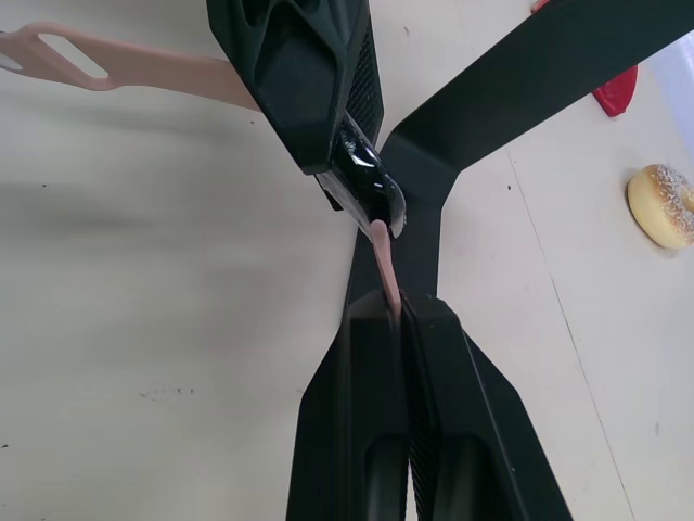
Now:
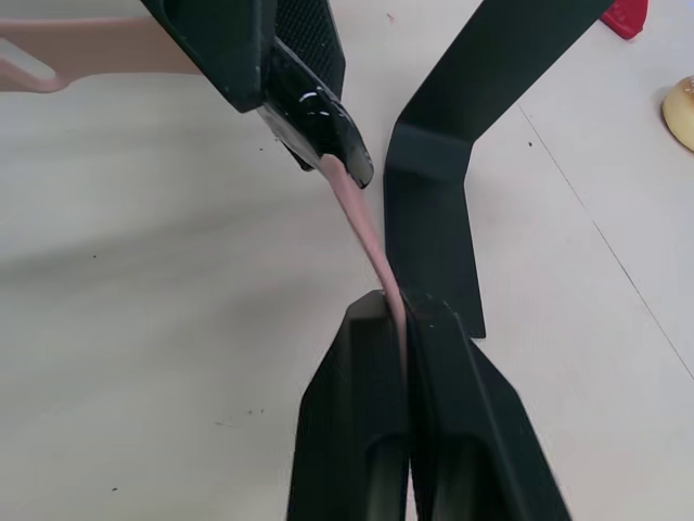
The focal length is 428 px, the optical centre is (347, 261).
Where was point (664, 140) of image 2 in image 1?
[623, 215]
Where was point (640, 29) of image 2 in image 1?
[623, 110]
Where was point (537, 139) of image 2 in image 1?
[516, 184]
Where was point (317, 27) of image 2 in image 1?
moved
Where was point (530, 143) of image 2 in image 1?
[509, 187]
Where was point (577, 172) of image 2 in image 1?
[544, 223]
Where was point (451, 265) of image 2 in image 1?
[414, 282]
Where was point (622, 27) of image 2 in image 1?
[609, 104]
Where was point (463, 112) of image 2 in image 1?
[458, 139]
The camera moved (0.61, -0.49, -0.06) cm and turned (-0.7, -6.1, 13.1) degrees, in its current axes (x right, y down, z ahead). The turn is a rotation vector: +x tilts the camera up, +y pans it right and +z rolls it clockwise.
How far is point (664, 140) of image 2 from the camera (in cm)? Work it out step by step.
Same point in image 1: (623, 215)
Lens distortion: small
With the camera's turn undone = (623, 215) rotated by (0.7, 6.1, -13.1) degrees = (673, 134)
Disparity in x = 673 − 664 = 9 px, too small to triangulate
Depth ≈ 36.4 cm
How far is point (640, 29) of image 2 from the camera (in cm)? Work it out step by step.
Same point in image 1: (623, 110)
Lens distortion: small
With the camera's turn undone = (623, 110) rotated by (0.7, 6.1, -13.1) degrees = (647, 24)
Disparity in x = 647 − 640 = 7 px, too small to triangulate
Depth ≈ 41.4 cm
